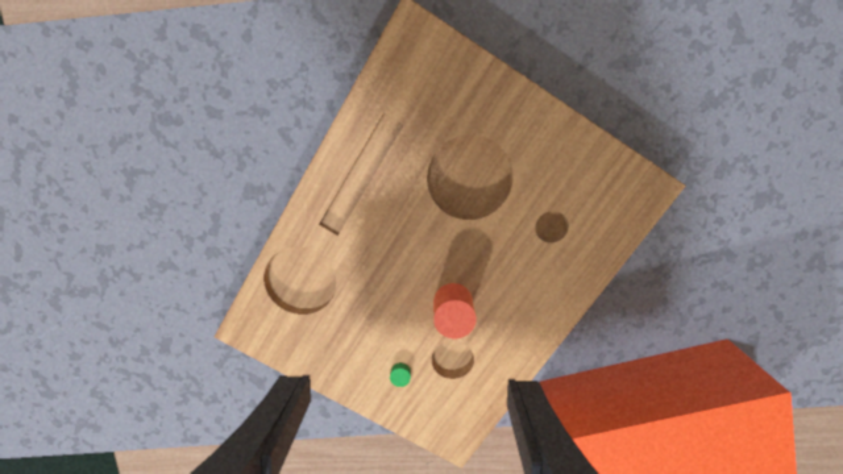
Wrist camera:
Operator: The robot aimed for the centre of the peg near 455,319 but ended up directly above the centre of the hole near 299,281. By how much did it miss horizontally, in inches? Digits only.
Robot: 3.0
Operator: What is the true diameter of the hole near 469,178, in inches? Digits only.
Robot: 1.6
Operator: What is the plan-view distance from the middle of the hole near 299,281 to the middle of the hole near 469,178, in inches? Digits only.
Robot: 3.8
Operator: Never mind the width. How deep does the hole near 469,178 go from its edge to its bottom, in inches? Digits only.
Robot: 0.4
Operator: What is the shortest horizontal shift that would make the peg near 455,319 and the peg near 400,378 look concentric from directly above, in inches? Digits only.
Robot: 1.9
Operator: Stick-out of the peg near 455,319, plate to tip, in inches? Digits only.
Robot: 0.8
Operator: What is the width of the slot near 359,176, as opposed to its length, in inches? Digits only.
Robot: 0.4
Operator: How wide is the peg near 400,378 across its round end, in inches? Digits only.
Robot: 0.4
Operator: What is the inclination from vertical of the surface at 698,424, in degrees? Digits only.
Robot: 90
